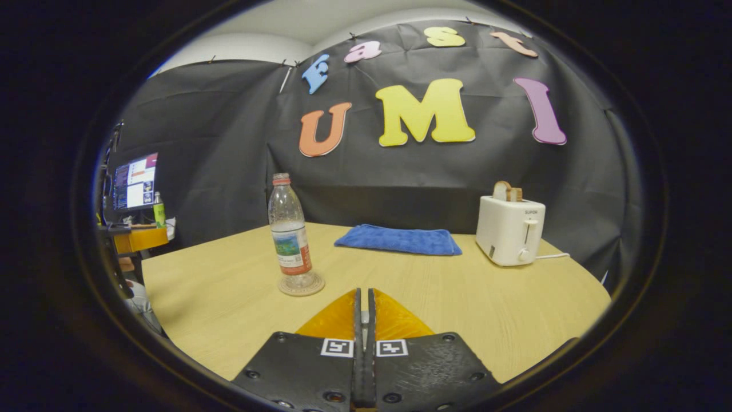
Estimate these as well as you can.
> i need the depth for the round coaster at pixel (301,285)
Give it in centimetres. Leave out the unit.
31.3
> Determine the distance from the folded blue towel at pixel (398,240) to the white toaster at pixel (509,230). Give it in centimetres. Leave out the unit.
31.1
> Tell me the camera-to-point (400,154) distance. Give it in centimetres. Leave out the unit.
66.5
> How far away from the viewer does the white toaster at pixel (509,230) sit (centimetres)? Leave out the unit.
31.9
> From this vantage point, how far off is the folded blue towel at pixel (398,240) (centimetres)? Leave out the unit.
54.1
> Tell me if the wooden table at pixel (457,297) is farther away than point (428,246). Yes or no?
No
